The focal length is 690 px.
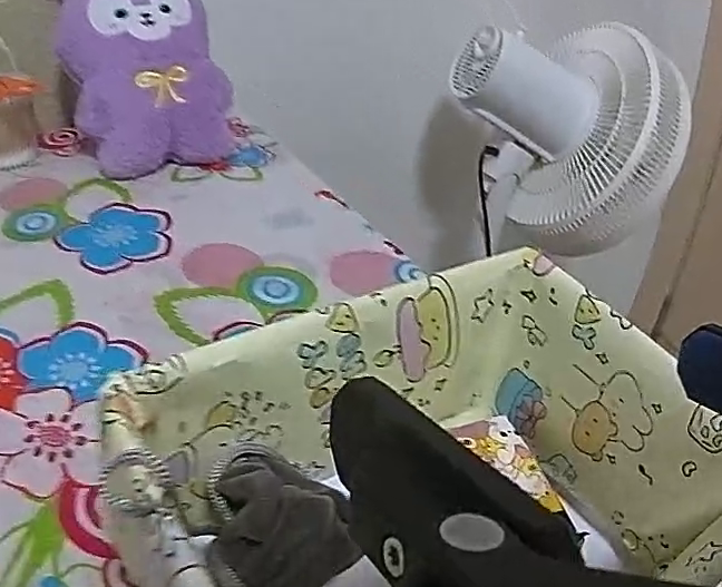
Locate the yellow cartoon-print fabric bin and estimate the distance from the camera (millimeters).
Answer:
(420, 329), 268 millimeters

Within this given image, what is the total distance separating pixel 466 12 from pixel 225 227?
51.6cm

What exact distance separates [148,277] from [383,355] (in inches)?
8.38

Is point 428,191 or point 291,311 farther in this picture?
point 428,191

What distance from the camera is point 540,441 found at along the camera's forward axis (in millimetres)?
298

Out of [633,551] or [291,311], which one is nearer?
[633,551]

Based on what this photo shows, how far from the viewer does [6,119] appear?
1.669ft

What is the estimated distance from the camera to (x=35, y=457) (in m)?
0.29

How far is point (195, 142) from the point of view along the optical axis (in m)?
0.55

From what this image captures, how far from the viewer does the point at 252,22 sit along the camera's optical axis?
676 mm

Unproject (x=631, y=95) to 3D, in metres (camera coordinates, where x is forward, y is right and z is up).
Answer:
(0.688, 0.304, 0.210)

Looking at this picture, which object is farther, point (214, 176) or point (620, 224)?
point (620, 224)

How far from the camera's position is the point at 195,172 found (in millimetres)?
546

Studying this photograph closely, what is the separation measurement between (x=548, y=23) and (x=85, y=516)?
88.3 cm

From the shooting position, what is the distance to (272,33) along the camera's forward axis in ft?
2.28

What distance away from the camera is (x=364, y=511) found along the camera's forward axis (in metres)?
0.09

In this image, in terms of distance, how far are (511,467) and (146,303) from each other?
235mm

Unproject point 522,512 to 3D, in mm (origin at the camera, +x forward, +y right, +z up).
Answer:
(75, 19, -25)
